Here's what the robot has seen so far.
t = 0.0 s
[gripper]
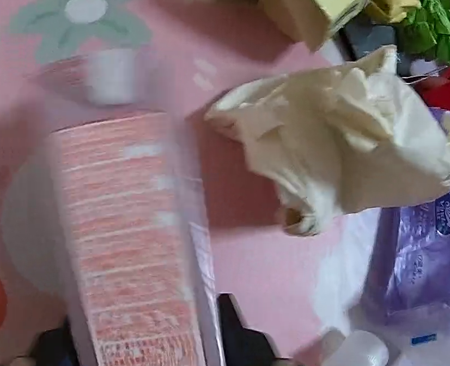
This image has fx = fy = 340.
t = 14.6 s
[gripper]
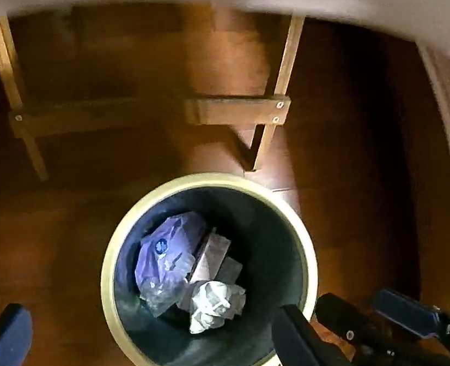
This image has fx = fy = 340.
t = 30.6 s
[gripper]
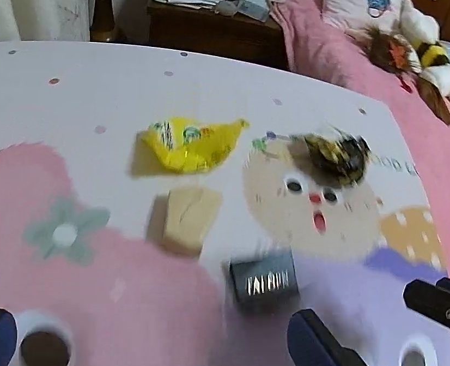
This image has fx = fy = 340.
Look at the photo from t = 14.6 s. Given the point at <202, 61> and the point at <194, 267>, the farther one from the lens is the point at <202, 61>.
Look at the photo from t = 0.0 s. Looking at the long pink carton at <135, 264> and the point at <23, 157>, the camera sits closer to the long pink carton at <135, 264>.
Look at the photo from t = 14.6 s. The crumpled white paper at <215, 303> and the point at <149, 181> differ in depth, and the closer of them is the crumpled white paper at <215, 303>.
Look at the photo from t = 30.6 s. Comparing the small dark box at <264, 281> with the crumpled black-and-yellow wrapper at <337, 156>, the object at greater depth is the crumpled black-and-yellow wrapper.
